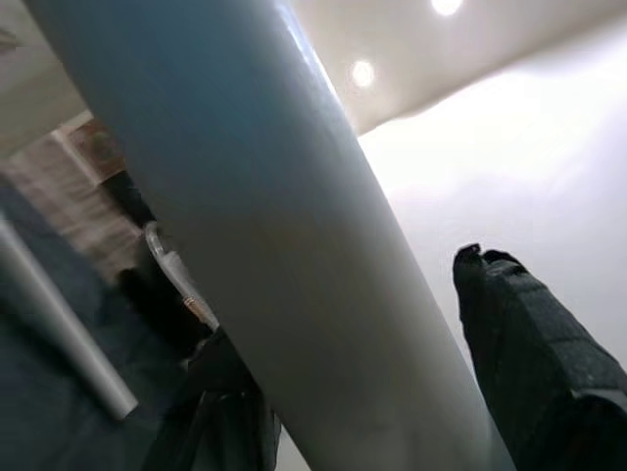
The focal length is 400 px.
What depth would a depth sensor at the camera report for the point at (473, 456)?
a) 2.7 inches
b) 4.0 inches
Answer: a) 2.7 inches
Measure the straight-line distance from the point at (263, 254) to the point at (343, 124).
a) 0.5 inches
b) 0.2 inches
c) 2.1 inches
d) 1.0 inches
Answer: d) 1.0 inches
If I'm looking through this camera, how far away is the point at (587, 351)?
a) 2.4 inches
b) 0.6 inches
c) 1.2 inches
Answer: a) 2.4 inches
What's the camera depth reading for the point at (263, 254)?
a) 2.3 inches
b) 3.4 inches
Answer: a) 2.3 inches
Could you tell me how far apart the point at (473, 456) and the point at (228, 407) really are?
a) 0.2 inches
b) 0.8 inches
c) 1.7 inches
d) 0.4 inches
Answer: c) 1.7 inches
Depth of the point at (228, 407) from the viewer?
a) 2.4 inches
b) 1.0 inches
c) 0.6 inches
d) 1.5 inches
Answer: a) 2.4 inches
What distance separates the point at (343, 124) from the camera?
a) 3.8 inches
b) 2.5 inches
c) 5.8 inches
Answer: b) 2.5 inches
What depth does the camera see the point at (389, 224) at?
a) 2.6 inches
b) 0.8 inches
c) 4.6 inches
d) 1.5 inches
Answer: a) 2.6 inches
